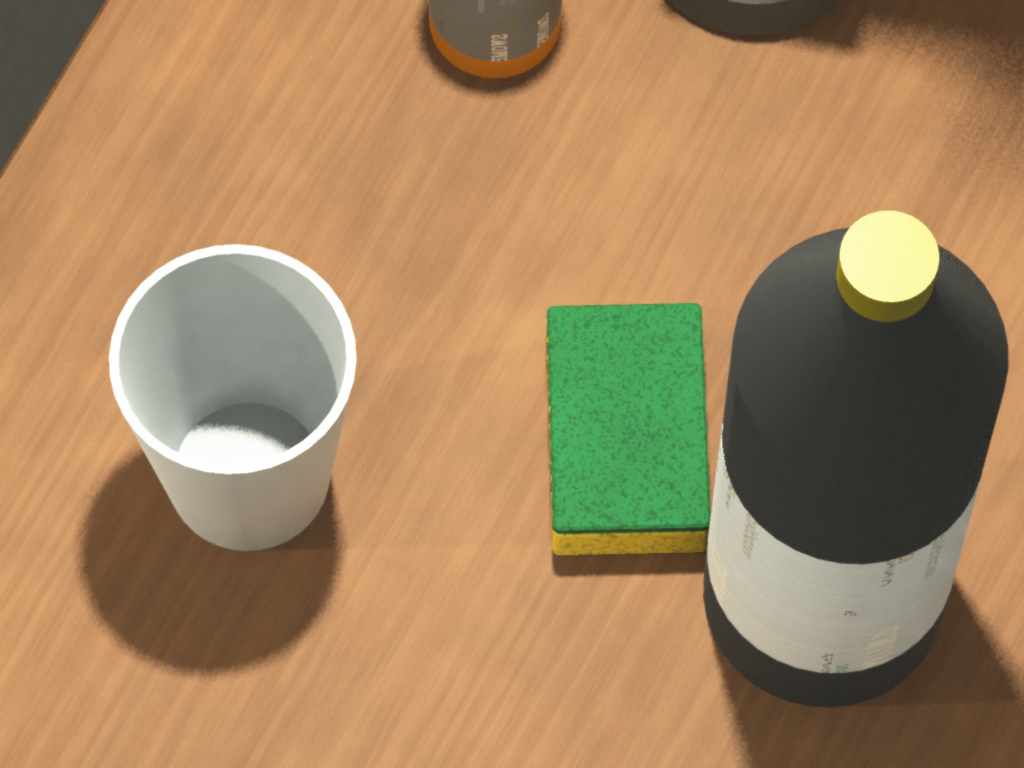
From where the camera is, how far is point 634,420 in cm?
172.2

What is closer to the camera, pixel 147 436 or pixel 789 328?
pixel 789 328

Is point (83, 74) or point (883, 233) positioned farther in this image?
point (83, 74)

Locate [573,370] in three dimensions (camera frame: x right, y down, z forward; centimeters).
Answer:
(2.2, -0.5, 172.9)

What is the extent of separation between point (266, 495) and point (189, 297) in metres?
0.076

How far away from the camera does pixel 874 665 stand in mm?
1676

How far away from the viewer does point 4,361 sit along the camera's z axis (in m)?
1.762

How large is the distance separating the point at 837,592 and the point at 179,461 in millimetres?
229

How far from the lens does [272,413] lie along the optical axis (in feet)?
5.741

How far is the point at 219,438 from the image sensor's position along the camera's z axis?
5.729ft

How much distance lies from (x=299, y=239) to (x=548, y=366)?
115 mm

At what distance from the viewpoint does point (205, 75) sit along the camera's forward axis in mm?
1805

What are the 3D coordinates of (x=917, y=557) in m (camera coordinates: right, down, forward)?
(0.135, 0.058, 1.578)

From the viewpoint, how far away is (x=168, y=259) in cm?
177.7

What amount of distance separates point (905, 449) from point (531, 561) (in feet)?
0.899

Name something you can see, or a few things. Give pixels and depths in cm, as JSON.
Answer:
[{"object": "bottle", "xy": [850, 459], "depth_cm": 149.2}]

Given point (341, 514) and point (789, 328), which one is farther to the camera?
point (341, 514)

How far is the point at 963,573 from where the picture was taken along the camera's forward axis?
68.19 inches
